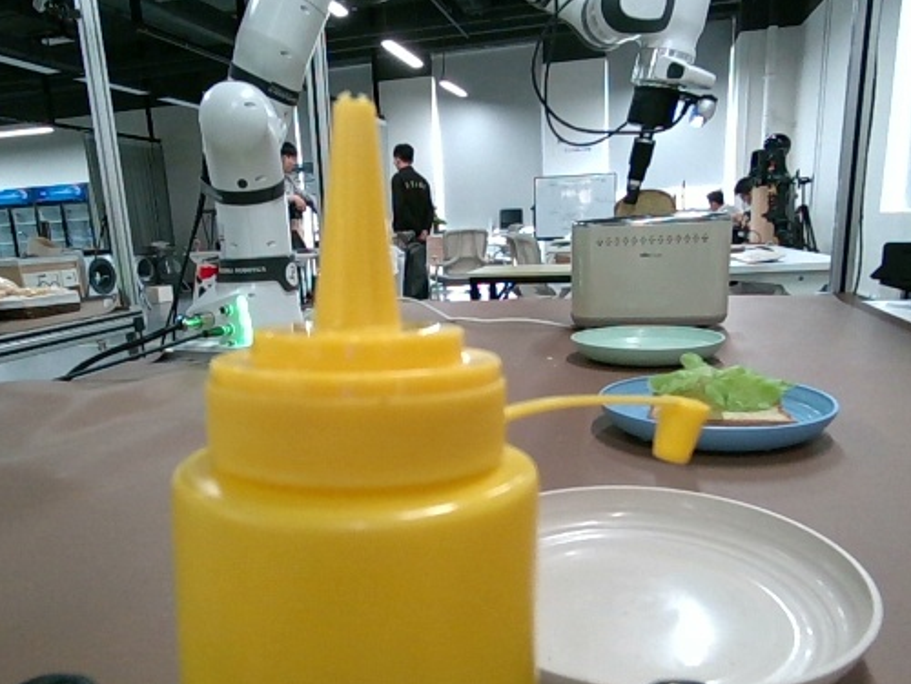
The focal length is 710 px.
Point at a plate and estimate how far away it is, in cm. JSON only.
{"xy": [667, 584], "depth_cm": 35.3}
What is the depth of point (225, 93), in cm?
100.4
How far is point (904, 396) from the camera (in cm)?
69.8
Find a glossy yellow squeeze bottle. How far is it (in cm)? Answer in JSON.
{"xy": [356, 506], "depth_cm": 8.2}
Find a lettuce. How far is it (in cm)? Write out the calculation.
Pixel: (733, 389)
Endpoints: (669, 372), (781, 400)
Apparent size = √((781 - 669)² + (400 - 372)²) = 115 px
Physical size ≈ 9.4 cm
Depth = focal length · physical size / apparent size = 710 · 9.4 / 115 = 58.0 cm
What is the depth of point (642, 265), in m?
1.14
